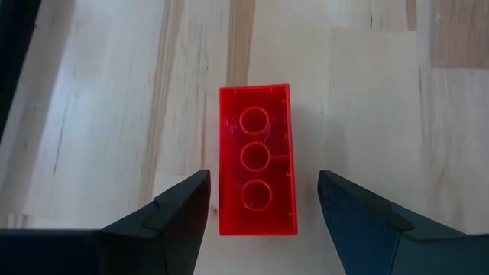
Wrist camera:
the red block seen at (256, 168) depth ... 4.2 inches.
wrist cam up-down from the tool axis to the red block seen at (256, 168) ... Up by 0.3 inches.
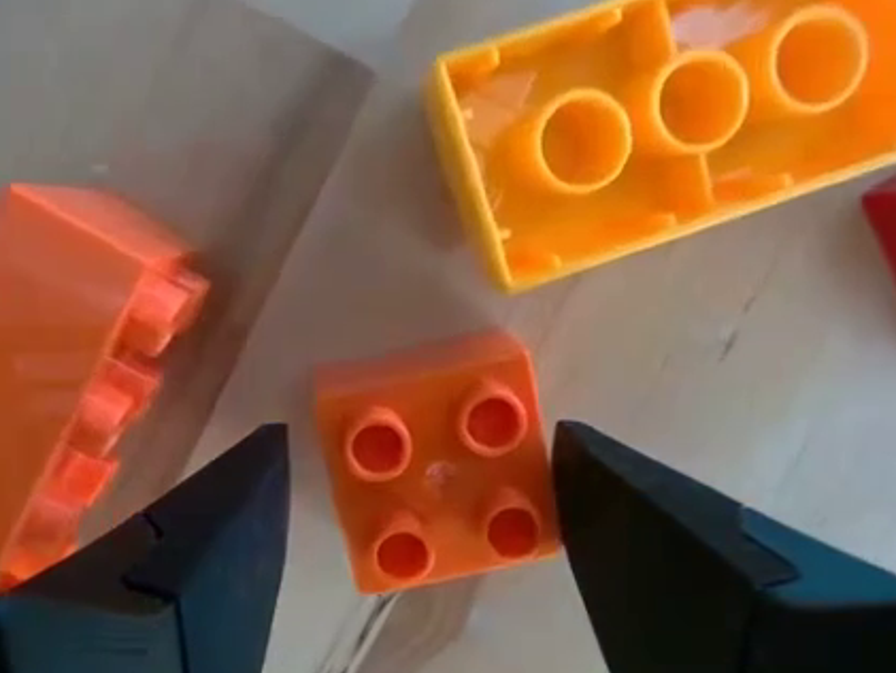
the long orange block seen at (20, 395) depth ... 3.2 inches.
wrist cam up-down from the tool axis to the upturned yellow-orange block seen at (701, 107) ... Up by 2.1 inches.
